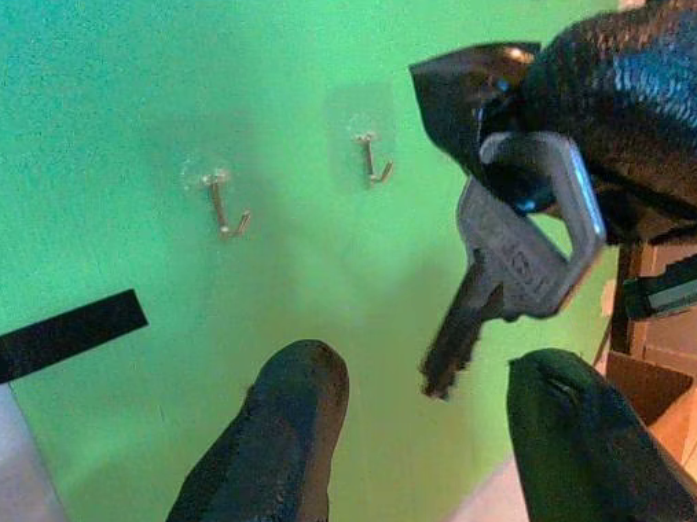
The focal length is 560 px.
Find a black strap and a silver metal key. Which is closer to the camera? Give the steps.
Black strap: at (3, 359), depth ≈ 20.2 cm
Silver metal key: at (518, 274), depth ≈ 8.2 cm
Compare the depths: 8.2 < 20.2
Closer: silver metal key
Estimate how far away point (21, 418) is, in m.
0.212
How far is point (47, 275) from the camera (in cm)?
20.8
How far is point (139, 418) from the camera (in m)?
0.245
